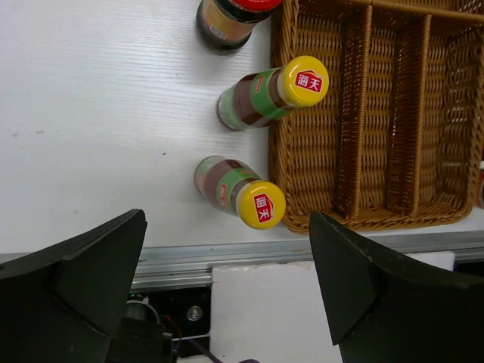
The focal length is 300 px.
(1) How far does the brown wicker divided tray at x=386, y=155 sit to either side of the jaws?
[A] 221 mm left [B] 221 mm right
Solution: B
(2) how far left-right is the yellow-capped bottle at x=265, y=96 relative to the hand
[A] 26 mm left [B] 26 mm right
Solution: B
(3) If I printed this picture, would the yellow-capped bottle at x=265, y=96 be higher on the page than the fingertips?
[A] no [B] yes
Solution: B
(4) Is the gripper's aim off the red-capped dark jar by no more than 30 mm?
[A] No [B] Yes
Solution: B
